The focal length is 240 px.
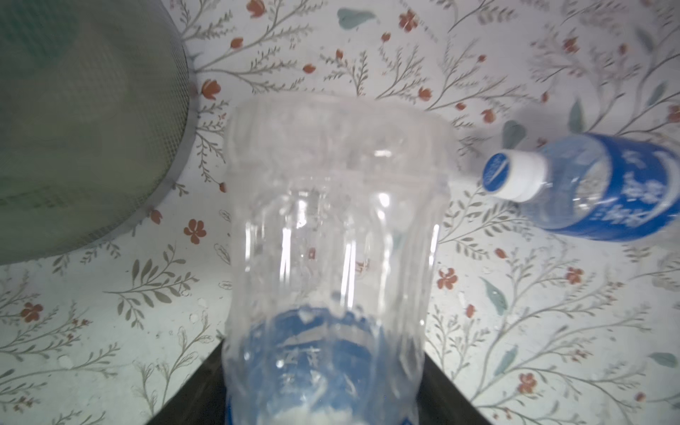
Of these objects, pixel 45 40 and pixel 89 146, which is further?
pixel 89 146

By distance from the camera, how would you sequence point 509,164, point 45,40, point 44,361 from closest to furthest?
point 45,40
point 509,164
point 44,361

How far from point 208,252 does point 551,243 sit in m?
0.261

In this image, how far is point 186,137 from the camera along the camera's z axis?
0.570 feet

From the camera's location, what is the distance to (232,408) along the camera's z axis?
7.0 cm

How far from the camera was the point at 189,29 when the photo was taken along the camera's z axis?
7.33 inches

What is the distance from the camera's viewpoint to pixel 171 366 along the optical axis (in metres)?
0.171

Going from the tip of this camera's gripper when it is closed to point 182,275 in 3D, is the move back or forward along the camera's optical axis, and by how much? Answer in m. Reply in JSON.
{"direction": "forward", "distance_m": 0.080}

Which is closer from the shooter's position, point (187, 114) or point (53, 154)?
point (53, 154)

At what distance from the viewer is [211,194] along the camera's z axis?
0.179m

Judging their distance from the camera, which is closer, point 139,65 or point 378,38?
point 139,65

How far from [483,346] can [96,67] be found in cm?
27.7

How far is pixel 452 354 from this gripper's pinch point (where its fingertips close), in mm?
134

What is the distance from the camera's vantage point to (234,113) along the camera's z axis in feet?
0.600

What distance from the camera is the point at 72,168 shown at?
0.350 feet

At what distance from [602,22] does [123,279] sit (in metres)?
0.419

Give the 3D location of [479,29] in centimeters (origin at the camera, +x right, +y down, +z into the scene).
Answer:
(12.6, -13.6, 19.1)

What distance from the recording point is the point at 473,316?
0.177 metres

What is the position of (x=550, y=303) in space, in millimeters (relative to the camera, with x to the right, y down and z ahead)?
(172, 66, 179)

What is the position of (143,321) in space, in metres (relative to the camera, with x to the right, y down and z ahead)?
(-0.130, 0.075, 0.172)

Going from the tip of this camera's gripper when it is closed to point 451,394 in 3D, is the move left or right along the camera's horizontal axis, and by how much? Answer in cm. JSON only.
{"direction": "right", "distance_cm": 3.4}

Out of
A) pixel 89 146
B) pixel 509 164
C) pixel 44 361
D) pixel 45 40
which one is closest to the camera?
pixel 45 40

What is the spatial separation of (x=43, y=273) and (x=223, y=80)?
0.189 m

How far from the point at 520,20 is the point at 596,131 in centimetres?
10.2

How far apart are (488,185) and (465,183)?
0.97 inches

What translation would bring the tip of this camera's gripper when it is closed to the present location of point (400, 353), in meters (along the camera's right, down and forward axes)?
(0.026, -0.005, -0.015)

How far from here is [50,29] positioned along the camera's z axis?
0.085 metres
